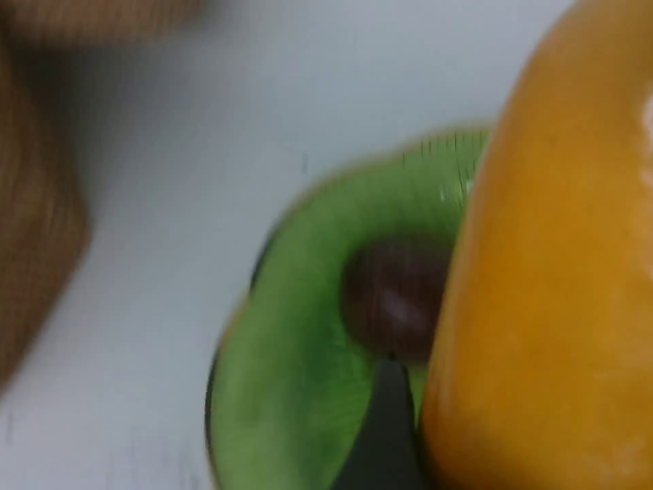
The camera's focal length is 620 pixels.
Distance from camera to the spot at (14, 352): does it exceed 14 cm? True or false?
True.

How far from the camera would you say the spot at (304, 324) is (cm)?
28.8 cm.

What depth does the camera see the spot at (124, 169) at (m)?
0.366 m.

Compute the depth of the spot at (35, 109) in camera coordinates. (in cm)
31.1 cm.

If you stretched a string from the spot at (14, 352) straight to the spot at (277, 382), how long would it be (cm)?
13.5 cm.

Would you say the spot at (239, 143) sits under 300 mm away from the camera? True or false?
False.

